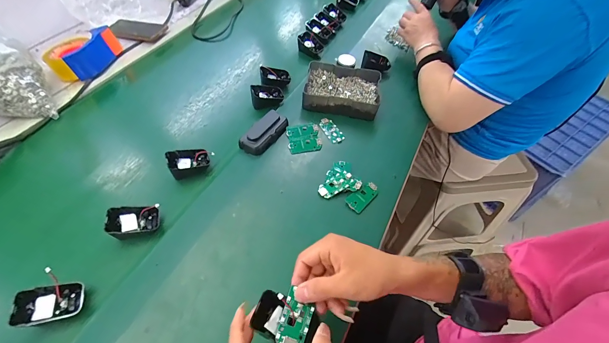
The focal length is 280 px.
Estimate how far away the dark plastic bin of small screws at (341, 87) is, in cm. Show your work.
Endpoints: (304, 85), (380, 98)
Real span ≈ 16.9 cm
Span in pixels = √((380 - 304)² + (98 - 85)²) = 77 px
Depth = focal length · real span / span in pixels = 280 · 16.9 / 77 = 61.5 cm
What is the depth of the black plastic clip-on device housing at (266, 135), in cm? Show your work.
Endpoints: (281, 115), (246, 152)
Real span ≈ 9.9 cm
Span in pixels = √((281 - 246)² + (152 - 115)²) = 51 px
Depth = focal length · real span / span in pixels = 280 · 9.9 / 51 = 54.4 cm
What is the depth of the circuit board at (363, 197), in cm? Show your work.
Endpoints: (350, 208), (374, 184)
Real span ≈ 6.0 cm
Span in pixels = √((374 - 350)² + (208 - 184)²) = 34 px
Depth = focal length · real span / span in pixels = 280 · 6.0 / 34 = 49.4 cm
